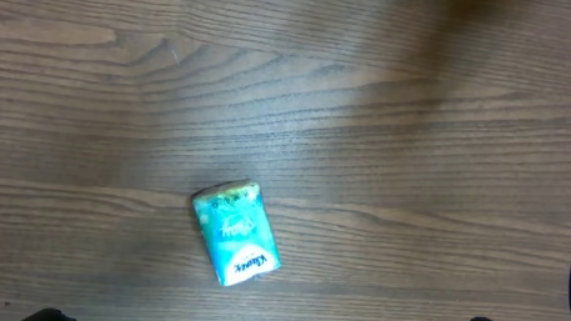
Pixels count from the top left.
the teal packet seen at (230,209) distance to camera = 0.310 m.
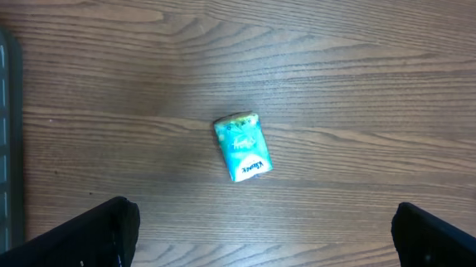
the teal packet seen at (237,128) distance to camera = 0.310 m.
